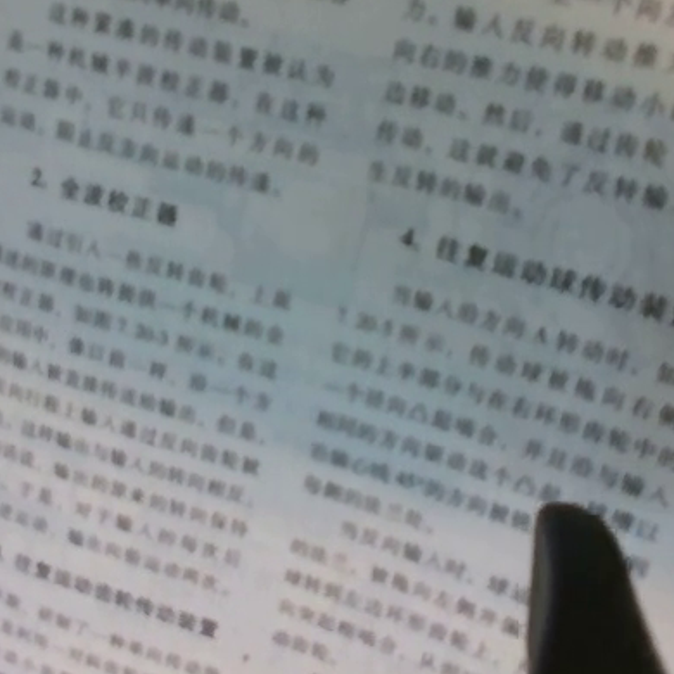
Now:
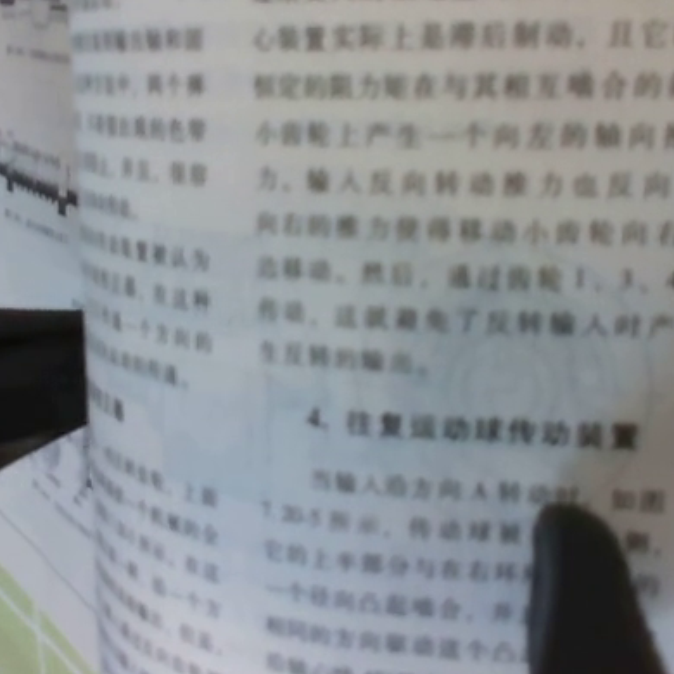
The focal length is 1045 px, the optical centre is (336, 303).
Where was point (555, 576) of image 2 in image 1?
on the gripper
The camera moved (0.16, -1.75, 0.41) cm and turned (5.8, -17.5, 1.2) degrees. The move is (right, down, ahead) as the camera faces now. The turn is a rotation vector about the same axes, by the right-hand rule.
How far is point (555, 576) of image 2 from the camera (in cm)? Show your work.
Same point in image 1: it moves with the camera, so can't triangulate
Estimated depth ~ 9.7 cm
